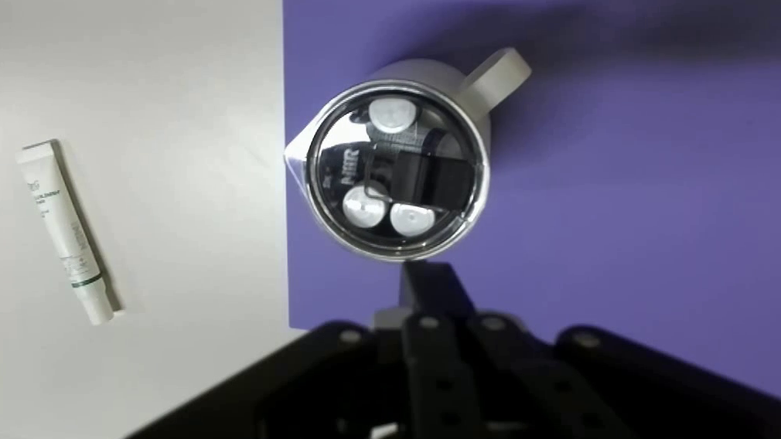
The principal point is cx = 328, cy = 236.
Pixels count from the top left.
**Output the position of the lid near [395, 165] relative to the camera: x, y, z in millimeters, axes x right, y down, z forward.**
(30, -32, 256)

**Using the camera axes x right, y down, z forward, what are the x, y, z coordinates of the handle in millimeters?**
(74, -70, 243)

